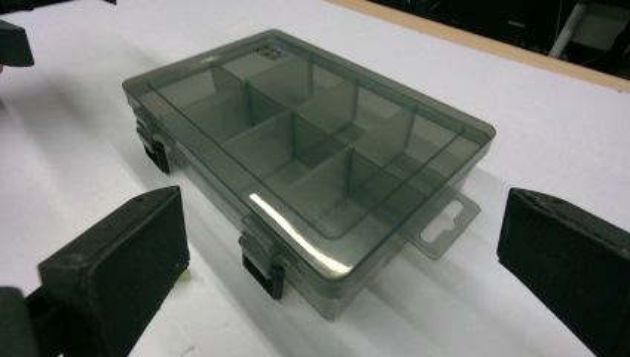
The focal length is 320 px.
* **range to pixel (43, 216):** 192 mm
* **range to pixel (388, 182):** 162 mm
* **range to the box located at (305, 149):** 209 mm
* **range to pixel (296, 100):** 266 mm
* **range to pixel (138, 201):** 79 mm
* **range to pixel (46, 159):** 227 mm
